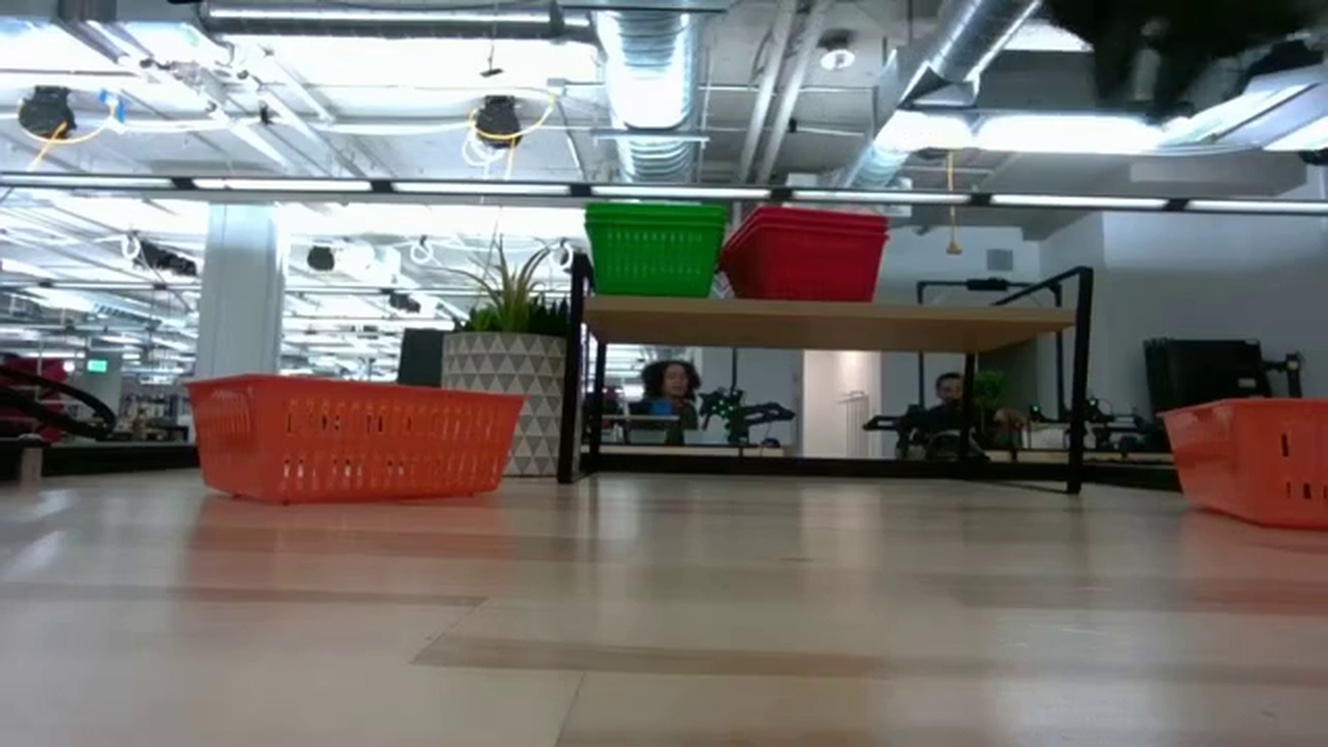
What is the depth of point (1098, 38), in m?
0.415
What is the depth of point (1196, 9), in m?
0.424
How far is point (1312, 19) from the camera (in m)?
0.410
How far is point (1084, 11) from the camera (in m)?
0.421
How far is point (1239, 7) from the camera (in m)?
0.399
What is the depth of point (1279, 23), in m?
0.431
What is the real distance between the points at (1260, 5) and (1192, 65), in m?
0.075
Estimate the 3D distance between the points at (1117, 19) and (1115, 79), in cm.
3.4
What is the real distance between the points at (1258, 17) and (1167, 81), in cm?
5.2
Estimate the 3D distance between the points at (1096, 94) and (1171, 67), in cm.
5.7
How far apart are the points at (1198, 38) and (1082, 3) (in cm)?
7.2
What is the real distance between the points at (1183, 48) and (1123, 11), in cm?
6.3
